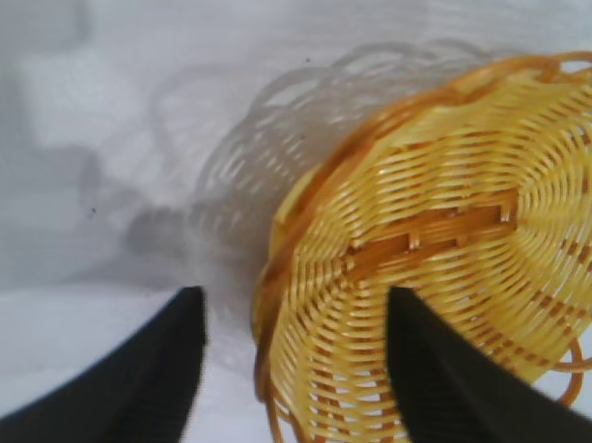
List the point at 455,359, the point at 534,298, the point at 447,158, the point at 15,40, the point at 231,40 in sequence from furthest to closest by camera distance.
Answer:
the point at 534,298 → the point at 447,158 → the point at 231,40 → the point at 15,40 → the point at 455,359

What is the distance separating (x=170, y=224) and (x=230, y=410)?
7.4 centimetres

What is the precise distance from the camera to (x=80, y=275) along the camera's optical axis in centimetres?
14.2

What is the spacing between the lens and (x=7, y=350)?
138 mm

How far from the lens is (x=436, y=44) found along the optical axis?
17.7 cm

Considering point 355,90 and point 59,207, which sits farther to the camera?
point 355,90

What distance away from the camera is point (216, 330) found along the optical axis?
168 millimetres

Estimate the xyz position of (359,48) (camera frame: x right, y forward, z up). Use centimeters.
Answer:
(2.1, 16.3, 5.7)

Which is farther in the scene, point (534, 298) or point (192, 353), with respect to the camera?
point (534, 298)

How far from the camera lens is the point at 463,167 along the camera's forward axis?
16.8cm

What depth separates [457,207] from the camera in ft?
0.573

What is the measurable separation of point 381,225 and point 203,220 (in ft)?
0.188

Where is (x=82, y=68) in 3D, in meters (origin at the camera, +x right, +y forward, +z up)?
(-0.055, 0.128, 0.039)

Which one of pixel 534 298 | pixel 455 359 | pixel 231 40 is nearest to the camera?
pixel 455 359

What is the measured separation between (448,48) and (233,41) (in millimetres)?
82

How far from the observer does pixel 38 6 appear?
120 mm

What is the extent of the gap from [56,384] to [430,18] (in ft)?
0.549

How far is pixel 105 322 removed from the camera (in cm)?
15.0

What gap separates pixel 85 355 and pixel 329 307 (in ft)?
0.246

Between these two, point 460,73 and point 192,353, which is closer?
point 192,353

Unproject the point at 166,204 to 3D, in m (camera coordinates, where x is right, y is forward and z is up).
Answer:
(-0.038, 0.148, 0.005)

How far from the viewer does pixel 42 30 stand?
0.399ft

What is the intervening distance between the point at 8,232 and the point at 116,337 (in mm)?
44
